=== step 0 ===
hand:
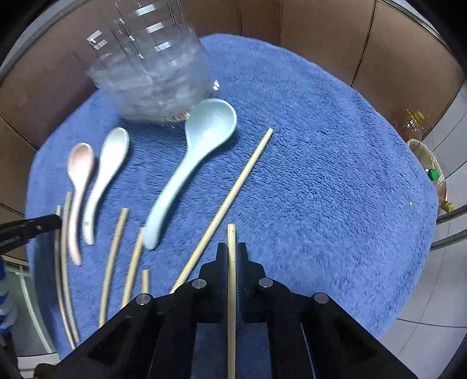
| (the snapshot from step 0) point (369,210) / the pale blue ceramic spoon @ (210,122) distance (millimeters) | 178 |
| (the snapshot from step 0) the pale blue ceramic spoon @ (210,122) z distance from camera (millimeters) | 163 |
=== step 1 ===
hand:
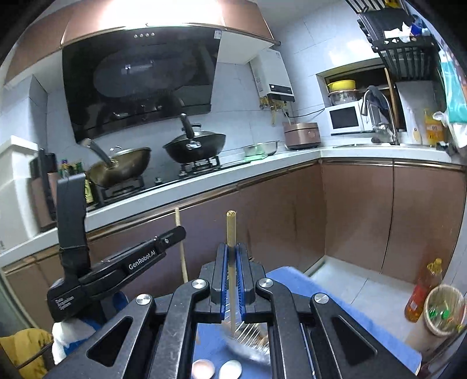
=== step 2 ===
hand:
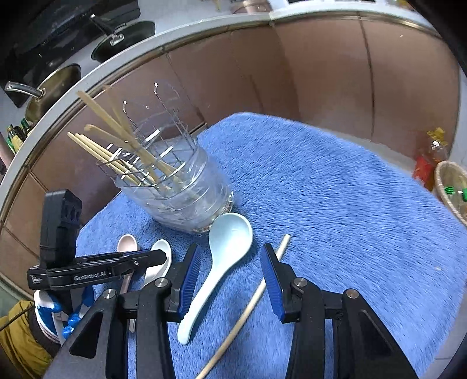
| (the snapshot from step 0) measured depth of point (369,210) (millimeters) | 135 |
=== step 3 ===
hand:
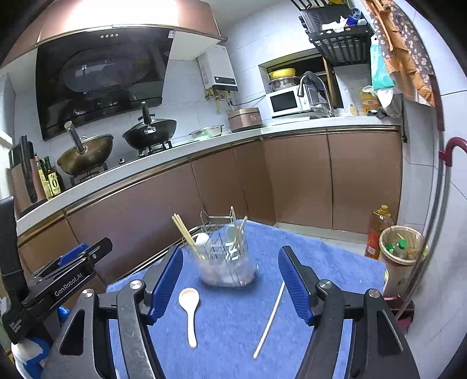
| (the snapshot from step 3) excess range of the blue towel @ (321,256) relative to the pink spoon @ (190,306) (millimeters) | 59 |
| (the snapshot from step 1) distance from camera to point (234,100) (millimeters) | 1236 |
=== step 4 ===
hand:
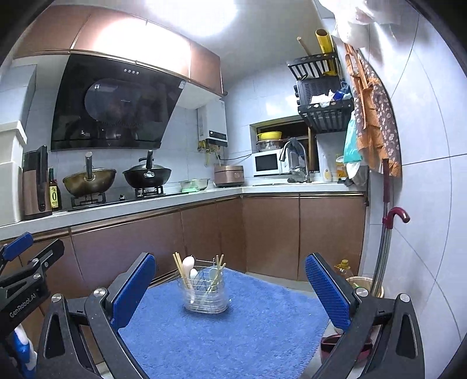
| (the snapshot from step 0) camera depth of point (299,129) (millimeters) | 171 |
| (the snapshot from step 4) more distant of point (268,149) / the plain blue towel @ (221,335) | point (268,149) |
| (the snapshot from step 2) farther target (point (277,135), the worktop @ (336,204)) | point (277,135) |
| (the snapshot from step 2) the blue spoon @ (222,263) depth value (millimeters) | 181 |
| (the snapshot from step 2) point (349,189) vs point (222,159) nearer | point (349,189) |
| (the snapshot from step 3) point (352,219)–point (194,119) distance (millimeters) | 1439 |
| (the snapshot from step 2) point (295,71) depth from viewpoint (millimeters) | 715 |
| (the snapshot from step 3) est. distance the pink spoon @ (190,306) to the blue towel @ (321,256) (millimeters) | 345 |
